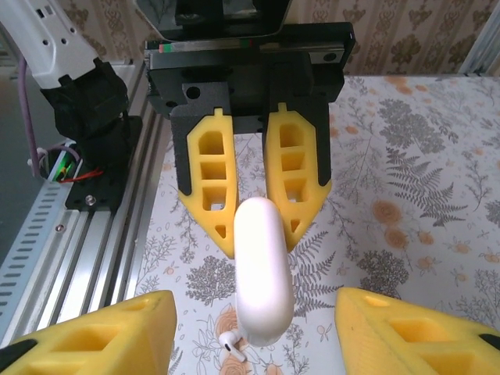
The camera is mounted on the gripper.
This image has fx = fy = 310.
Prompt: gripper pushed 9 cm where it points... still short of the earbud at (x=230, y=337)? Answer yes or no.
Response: yes

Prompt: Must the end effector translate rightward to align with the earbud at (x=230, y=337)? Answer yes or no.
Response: no

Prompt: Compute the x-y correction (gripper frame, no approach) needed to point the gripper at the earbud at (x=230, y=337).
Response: left: 2.2 cm, down: 19.0 cm

